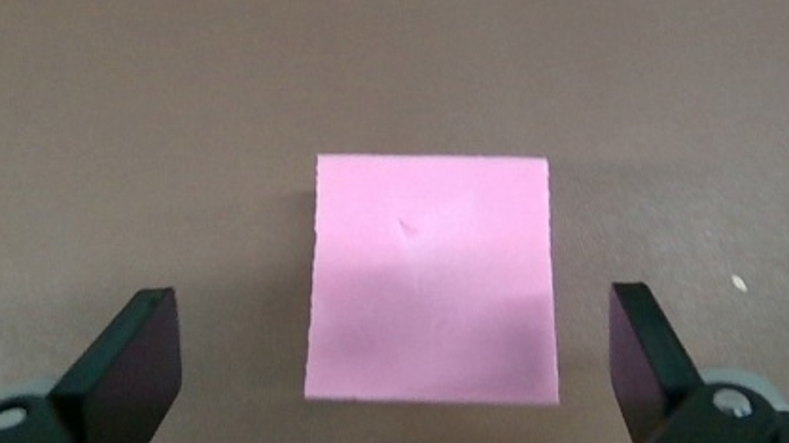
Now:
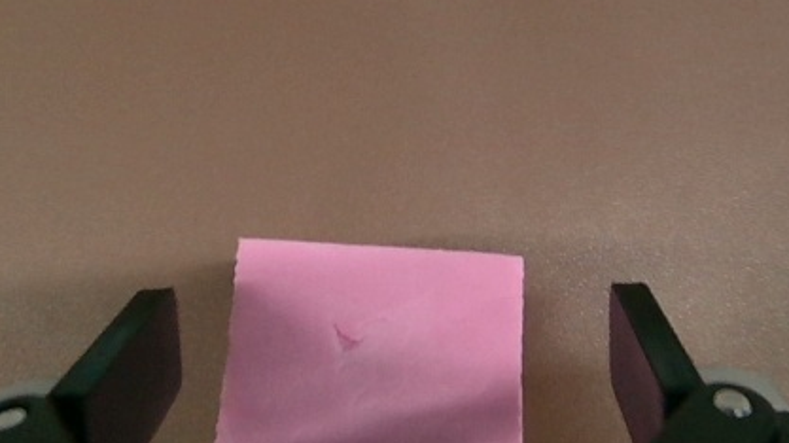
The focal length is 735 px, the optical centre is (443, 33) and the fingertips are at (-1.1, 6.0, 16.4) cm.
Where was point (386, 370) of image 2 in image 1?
[442, 252]
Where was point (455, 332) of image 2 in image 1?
[495, 220]
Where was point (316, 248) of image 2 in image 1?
[381, 160]
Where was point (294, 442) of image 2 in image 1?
[370, 323]
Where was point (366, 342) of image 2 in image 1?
[425, 230]
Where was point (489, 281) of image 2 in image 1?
[520, 180]
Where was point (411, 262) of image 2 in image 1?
[457, 167]
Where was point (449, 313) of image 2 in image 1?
[489, 206]
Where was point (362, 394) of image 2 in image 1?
[423, 273]
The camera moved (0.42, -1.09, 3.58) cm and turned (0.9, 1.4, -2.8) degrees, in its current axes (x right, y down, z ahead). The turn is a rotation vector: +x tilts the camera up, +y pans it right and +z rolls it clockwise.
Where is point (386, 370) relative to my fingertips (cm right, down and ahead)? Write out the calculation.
Same point in image 1: (442, 252)
Lens distortion: small
With the camera's turn undone = (442, 252) rotated by (-0.9, -1.4, 2.8) degrees = (413, 264)
Disparity in y = 264 - 370 = -106 px
Pixels from centre = 264 - 33 = 231 px
Depth = (focal length * move down - pixels from centre * move ahead) / disparity = (735 * (-1.09) - 231 * 3.58) / (-106) = (-801.15 - 826.98) / (-106) = -1628.13 / (-106) = 15.4 cm
Right of the camera = (x - centre x) * depth / focal length = (386 - 443) * 15.4 / 735 = -1.2 cm
Down from the camera = (y - centre y) * depth / focal length = (370 - 33) * 15.4 / 735 = 7.1 cm
From the fingertips = (right, down, depth) - fingertips = (-1.2, 7.1, 15.4) - (-1.1, 6.0, 16.4) = (-0.1, 1.1, -1.0) cm
Between the fingers? maybe
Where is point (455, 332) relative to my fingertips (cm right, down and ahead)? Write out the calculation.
Same point in image 1: (495, 220)
Lens distortion: small
With the camera's turn undone = (495, 220) rotated by (-0.9, -1.4, 2.8) degrees = (468, 234)
Disparity in y = 234 - 332 = -98 px
Pixels from centre = 234 - 33 = 201 px
Depth = (focal length * move down - pixels from centre * move ahead) / disparity = (735 * (-1.09) - 201 * 3.58) / (-98) = (-801.15 - 719.58) / (-98) = -1520.73 / (-98) = 15.5 cm
Right of the camera = (x - centre x) * depth / focal length = (455 - 443) * 15.5 / 735 = 0.3 cm
Down from the camera = (y - centre y) * depth / focal length = (332 - 33) * 15.5 / 735 = 6.3 cm
From the fingertips = (right, down, depth) - fingertips = (0.3, 6.3, 15.5) - (-1.1, 6.0, 16.4) = (1.4, 0.3, -0.9) cm
Between the fingers? yes
